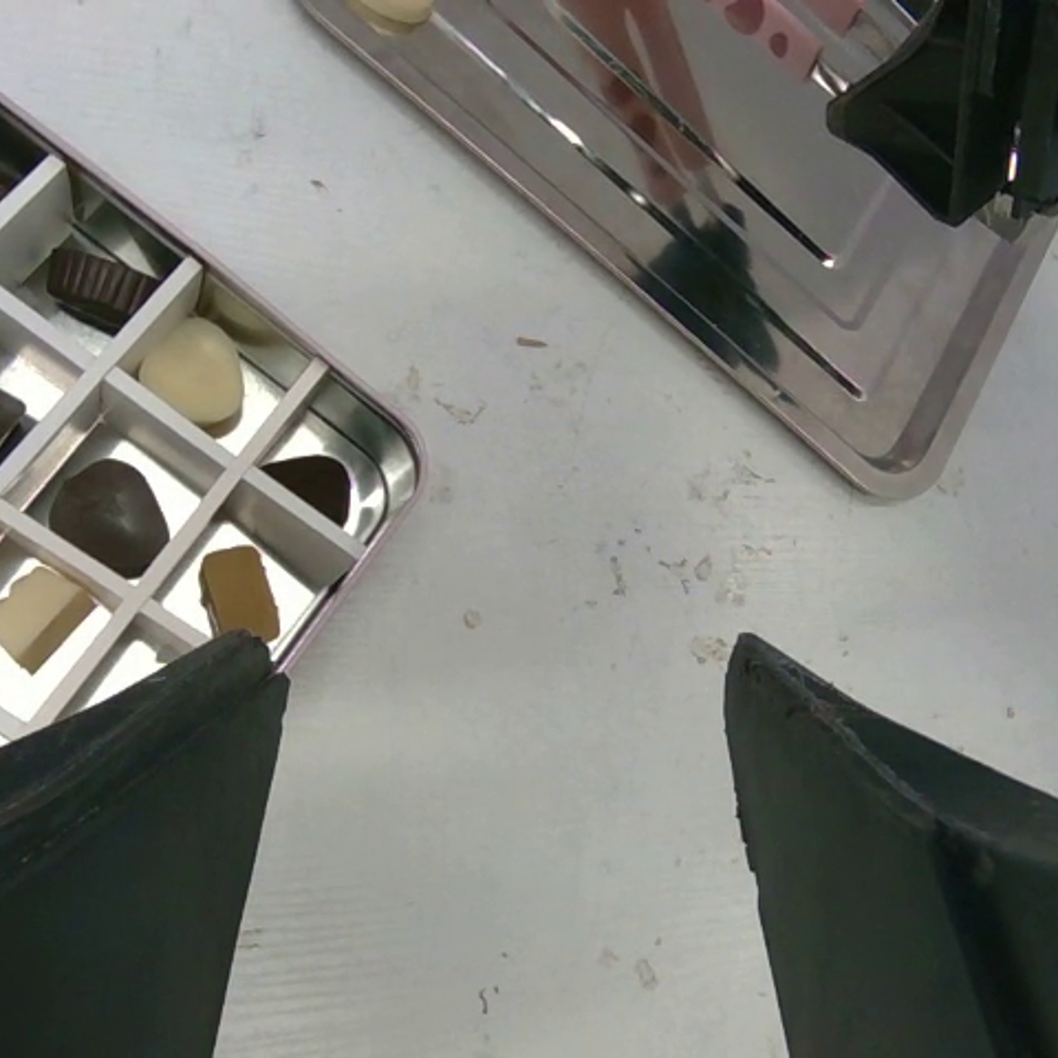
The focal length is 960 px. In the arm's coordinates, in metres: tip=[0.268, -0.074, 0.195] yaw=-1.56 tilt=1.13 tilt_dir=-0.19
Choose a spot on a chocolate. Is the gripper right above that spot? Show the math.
Chocolate: at (106, 512)
Going straight down, the gripper lands at: (302, 692)
Gap right in the image ≈ -0.063 m
Gap up in the image ≈ 0.049 m
Image right, in the arm's axes = (cos(yaw), sin(yaw)) = (cos(-1.56), sin(-1.56)) = (0.011, -1.000)
Image up, in the arm's axes = (-sin(yaw), cos(yaw)) = (1.000, 0.011)
Move = gap right × image right + gap up × image up = -0.063 × (0.011, -1.000) + 0.049 × (1.000, 0.011) = (0.048, 0.064) m
Goal = tip + move = (0.268, -0.074) + (0.048, 0.064) = (0.316, -0.010) m
Distance to move = √(0.048² + 0.064²) = 0.080 m
Lined up (within 0.02 m)? 0.080 ≥ 0.02, so no
